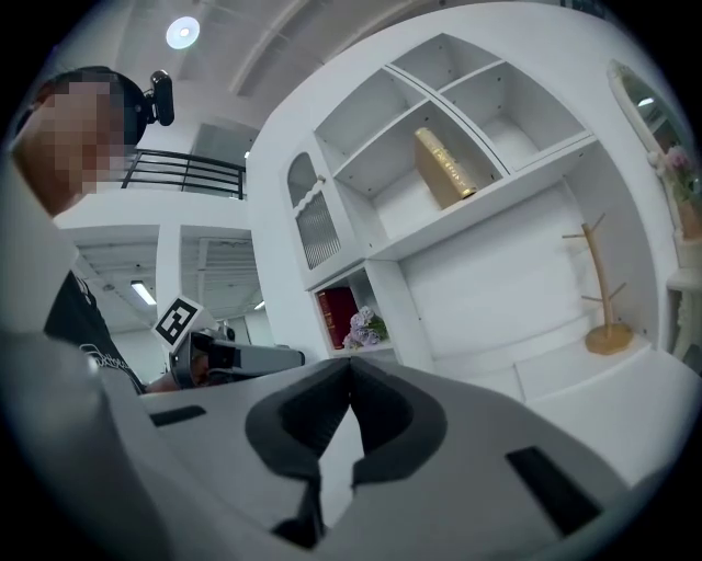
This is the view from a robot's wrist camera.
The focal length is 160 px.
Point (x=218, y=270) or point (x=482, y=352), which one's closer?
Point (x=482, y=352).
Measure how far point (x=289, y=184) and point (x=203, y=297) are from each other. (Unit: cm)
Around 416.8 cm.
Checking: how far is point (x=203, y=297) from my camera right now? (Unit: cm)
Around 316.5 cm.
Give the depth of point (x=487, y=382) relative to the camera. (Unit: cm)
Around 39.1 cm.
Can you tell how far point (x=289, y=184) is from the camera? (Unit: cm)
Around 68.2 cm.
